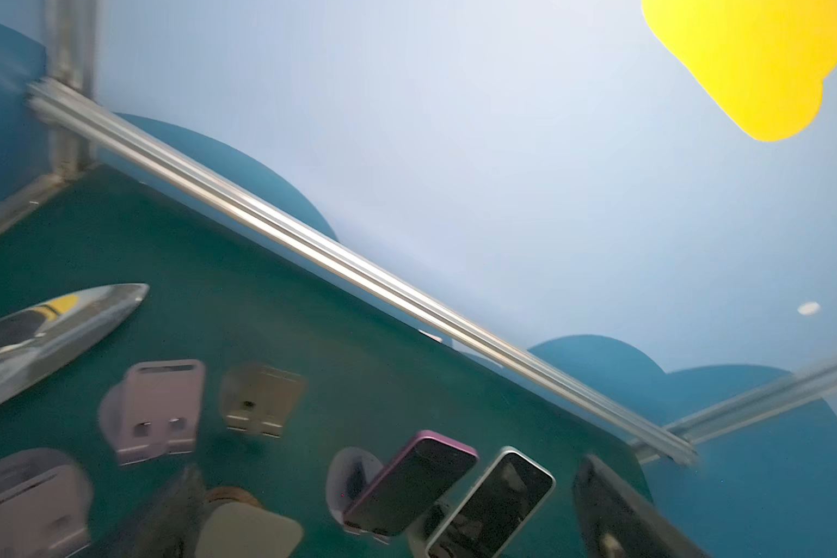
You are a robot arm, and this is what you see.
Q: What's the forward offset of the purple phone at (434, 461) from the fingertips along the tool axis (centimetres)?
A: 16.1 centimetres.
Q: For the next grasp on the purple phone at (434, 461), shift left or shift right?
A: Right.
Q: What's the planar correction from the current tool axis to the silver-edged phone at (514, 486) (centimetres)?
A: Right: 12.8 centimetres, then down: 25.8 centimetres.
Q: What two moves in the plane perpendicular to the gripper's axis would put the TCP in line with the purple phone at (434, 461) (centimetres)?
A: Right: 4.4 centimetres, then down: 20.5 centimetres.
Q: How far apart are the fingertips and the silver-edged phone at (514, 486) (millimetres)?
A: 336 millimetres.
